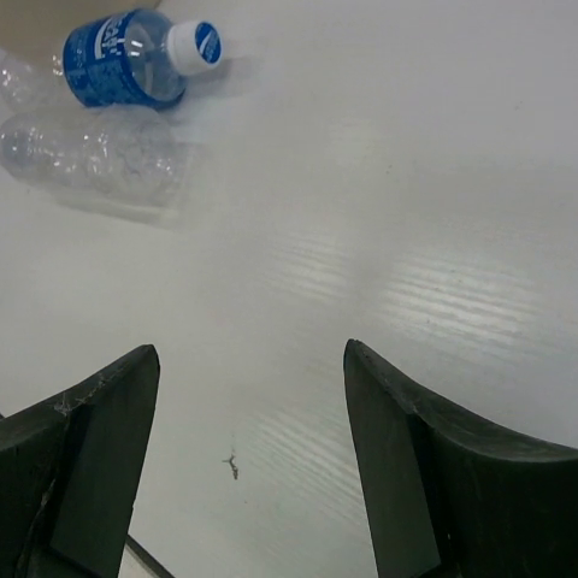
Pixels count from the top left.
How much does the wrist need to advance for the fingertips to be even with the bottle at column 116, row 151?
201 millimeters forward.
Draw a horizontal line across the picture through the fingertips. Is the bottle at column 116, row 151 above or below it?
Above.
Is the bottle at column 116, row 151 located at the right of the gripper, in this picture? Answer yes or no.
No
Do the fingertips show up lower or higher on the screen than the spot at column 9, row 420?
Higher.
